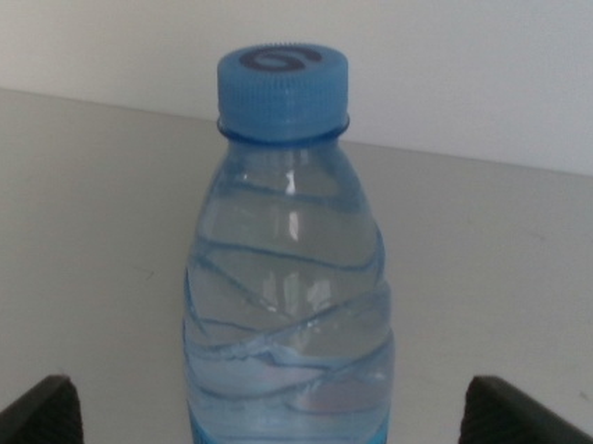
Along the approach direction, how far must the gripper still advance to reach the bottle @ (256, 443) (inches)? 1.8
